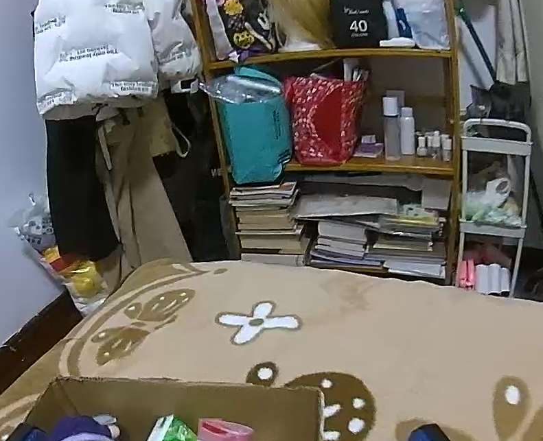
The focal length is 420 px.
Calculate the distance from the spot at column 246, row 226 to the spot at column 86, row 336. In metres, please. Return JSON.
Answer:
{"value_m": 0.75}
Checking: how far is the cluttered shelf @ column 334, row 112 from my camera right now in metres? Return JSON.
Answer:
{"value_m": 1.13}
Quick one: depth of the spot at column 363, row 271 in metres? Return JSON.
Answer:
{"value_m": 1.26}
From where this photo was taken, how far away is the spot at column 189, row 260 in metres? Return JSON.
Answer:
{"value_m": 1.31}
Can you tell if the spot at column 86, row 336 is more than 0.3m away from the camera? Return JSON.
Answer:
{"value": true}
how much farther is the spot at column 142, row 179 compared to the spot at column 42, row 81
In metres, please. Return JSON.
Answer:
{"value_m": 0.38}
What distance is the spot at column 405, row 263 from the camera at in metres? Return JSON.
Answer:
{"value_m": 1.23}
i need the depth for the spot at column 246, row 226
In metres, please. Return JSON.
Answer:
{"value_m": 1.29}
